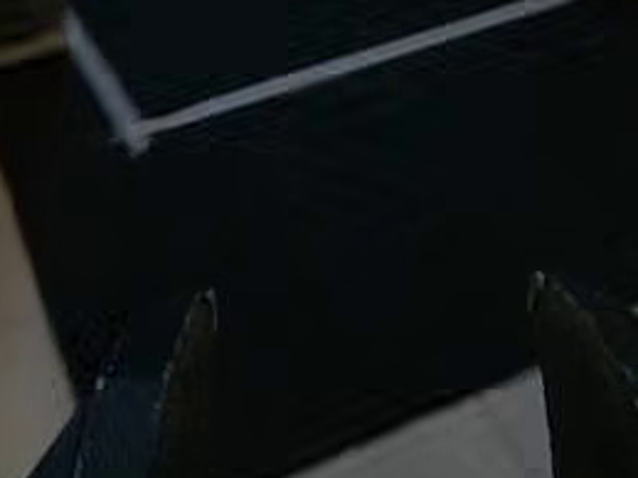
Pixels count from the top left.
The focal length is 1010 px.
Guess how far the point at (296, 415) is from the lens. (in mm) Close to 962 mm.
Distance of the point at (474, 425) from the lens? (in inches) The camera is 36.9 in from the point at (474, 425).
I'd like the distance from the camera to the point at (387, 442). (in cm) I'd say 93.5 cm.
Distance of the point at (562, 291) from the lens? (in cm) 10.7 cm from the camera.
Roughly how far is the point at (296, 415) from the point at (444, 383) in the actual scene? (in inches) It comes to 5.7 in.
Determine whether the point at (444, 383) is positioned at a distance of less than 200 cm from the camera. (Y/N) Y
